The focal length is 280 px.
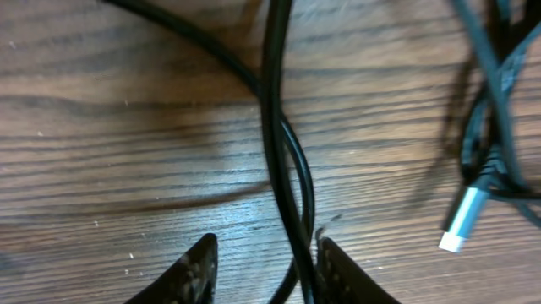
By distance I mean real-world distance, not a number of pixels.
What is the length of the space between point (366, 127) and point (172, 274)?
8.9 centimetres

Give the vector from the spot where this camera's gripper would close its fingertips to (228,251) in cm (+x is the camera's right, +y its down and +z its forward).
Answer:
(-2.0, 1.5, 3.9)

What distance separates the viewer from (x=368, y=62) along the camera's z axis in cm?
10.3

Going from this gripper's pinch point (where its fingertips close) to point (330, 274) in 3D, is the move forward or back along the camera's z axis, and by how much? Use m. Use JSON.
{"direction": "back", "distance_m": 0.021}

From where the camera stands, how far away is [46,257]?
126 mm

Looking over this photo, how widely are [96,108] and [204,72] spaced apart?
0.137 feet

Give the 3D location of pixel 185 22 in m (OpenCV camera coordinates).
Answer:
(-0.028, -0.043, 0.091)

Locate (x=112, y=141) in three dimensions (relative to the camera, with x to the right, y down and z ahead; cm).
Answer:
(-6.1, -0.4, 10.6)

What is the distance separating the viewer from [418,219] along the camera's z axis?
0.456 ft

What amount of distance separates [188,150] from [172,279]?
0.057 metres

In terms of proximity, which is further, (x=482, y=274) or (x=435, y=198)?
(x=482, y=274)

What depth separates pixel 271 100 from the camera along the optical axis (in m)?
0.103

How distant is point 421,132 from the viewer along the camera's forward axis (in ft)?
0.386

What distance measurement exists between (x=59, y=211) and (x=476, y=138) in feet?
0.595

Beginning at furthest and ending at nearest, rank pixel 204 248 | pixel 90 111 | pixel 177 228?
pixel 177 228
pixel 90 111
pixel 204 248

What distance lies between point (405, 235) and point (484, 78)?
3.21 inches

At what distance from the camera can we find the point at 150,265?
0.134 meters

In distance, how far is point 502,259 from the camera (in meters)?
0.159

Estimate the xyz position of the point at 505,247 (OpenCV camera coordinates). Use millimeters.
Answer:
(133, 54, 154)

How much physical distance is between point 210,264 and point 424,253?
12.6 cm

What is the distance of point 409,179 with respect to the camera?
12.8 centimetres

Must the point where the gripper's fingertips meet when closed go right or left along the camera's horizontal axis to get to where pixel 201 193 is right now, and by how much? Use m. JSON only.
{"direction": "left", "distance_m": 0.029}

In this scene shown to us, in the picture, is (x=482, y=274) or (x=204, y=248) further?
(x=482, y=274)

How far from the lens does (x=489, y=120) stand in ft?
0.379

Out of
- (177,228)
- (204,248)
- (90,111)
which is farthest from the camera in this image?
(177,228)

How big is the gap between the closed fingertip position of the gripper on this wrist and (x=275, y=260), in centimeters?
5.0

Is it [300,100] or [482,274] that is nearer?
[300,100]
